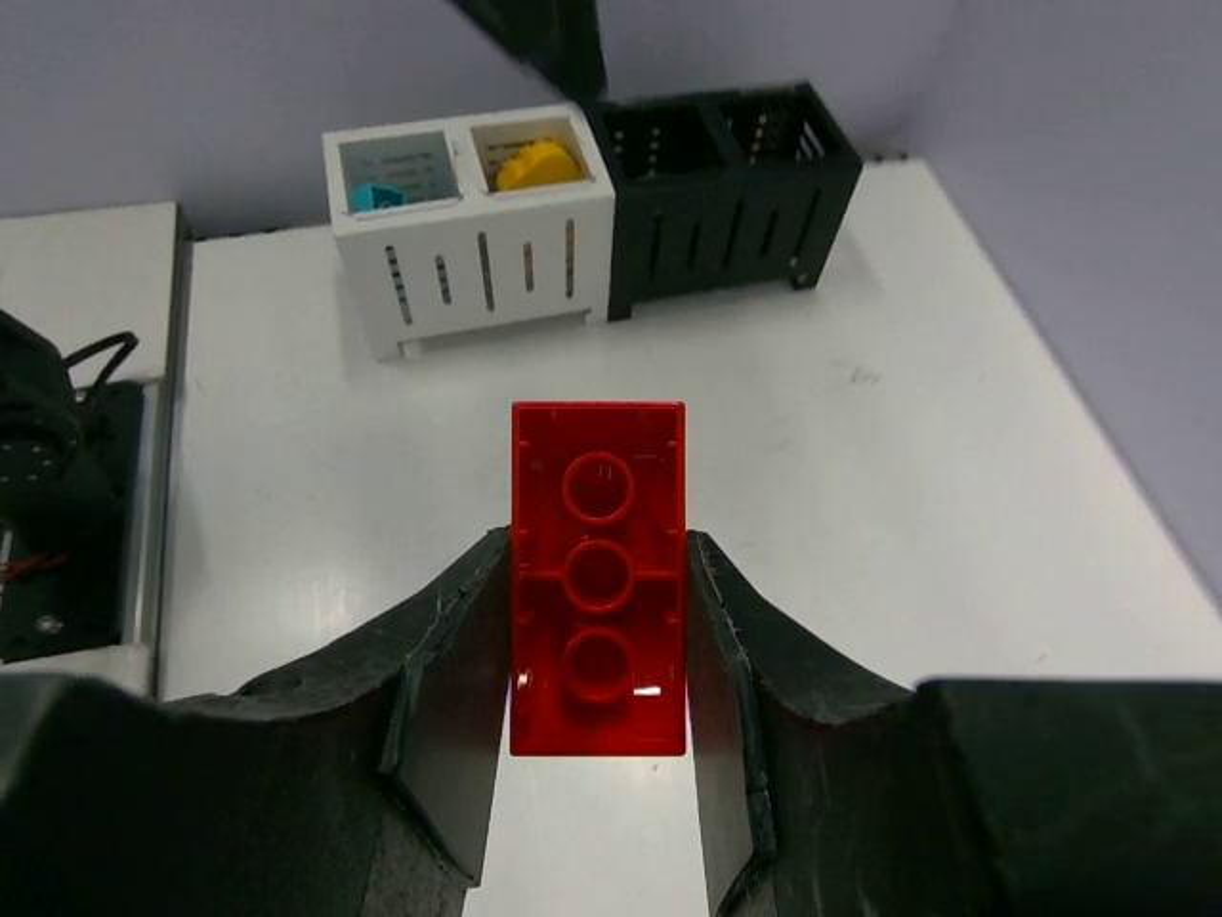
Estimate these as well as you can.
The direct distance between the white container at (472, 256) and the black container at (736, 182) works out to 19.3 centimeters.
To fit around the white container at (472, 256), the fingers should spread 18.6 centimeters.
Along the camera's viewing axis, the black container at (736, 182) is 52.9 centimeters out.
